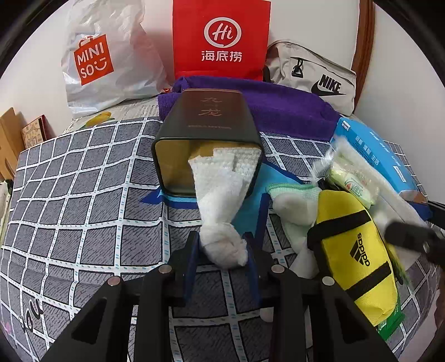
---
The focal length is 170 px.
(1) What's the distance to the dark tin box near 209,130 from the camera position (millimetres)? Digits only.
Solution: 113
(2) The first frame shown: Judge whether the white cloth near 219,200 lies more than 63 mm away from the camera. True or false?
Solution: true
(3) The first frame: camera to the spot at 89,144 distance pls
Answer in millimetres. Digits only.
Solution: 184
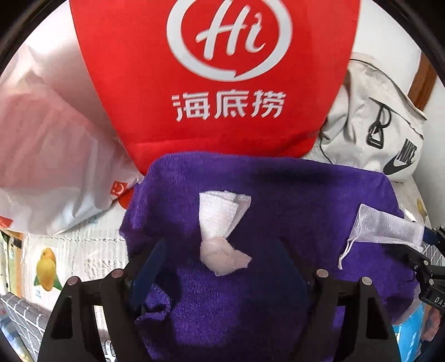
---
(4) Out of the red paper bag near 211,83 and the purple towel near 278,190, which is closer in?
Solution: red paper bag
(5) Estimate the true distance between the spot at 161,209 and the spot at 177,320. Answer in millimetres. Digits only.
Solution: 106
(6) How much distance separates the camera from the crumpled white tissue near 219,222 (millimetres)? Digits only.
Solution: 152
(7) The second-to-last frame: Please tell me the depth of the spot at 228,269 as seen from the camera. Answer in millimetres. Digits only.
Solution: 110
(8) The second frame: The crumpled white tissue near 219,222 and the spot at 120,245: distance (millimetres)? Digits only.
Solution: 112
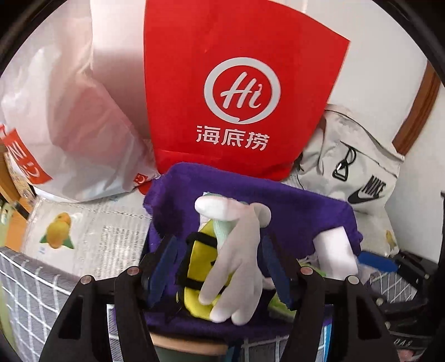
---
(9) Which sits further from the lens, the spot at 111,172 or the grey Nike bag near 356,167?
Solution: grey Nike bag near 356,167
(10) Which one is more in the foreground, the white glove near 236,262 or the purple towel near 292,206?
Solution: white glove
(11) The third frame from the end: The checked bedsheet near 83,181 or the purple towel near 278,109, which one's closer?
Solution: checked bedsheet
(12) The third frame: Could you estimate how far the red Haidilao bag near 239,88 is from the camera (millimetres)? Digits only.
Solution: 162
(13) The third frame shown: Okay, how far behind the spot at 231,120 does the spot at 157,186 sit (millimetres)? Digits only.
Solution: 33
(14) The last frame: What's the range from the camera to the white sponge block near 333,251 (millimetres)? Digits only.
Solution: 193
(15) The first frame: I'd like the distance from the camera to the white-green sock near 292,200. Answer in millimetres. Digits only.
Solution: 121
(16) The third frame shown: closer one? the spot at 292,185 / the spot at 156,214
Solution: spot at 156,214
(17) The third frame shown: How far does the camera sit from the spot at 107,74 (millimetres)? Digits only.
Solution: 205
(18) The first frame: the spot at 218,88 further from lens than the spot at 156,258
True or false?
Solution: true
